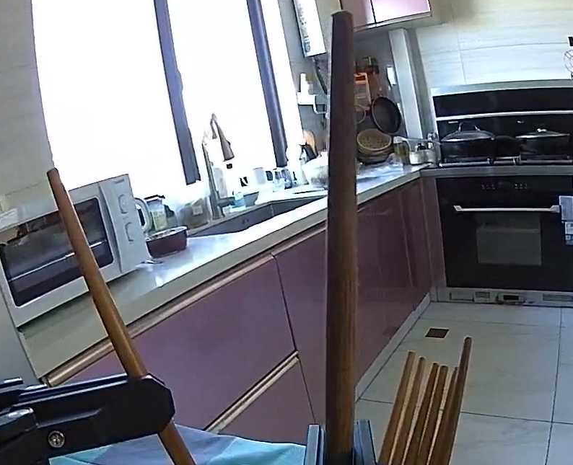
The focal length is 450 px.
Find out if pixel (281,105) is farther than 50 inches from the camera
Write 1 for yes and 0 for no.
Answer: 1
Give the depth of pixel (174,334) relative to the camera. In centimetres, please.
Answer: About 87.1 centimetres
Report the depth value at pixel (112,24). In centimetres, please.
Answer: About 151.4 centimetres
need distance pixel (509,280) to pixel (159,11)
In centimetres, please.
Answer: About 214.1 centimetres
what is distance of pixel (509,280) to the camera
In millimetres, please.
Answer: About 2118 millimetres
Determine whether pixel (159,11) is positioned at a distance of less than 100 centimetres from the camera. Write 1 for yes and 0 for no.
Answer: 0
